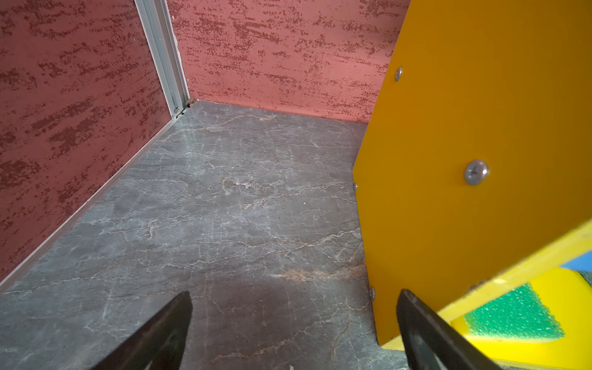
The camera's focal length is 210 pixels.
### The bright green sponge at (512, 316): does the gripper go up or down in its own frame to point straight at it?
down

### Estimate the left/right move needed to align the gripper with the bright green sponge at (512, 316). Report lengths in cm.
right 16.6 cm

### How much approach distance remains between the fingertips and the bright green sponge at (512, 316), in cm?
3.6 cm

